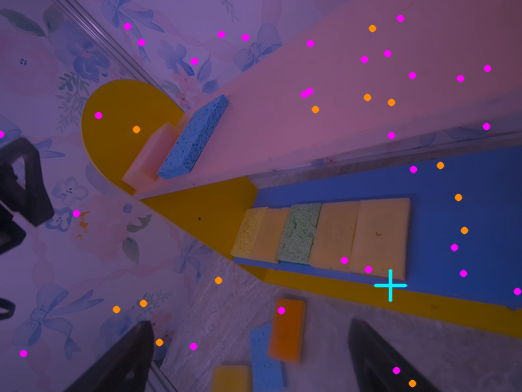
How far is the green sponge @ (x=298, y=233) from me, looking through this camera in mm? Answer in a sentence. Relative to the camera, the green sponge @ (x=298, y=233) sits at a depth of 441 mm.
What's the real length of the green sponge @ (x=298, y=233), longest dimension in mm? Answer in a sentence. The overall length of the green sponge @ (x=298, y=233) works out to 116 mm.
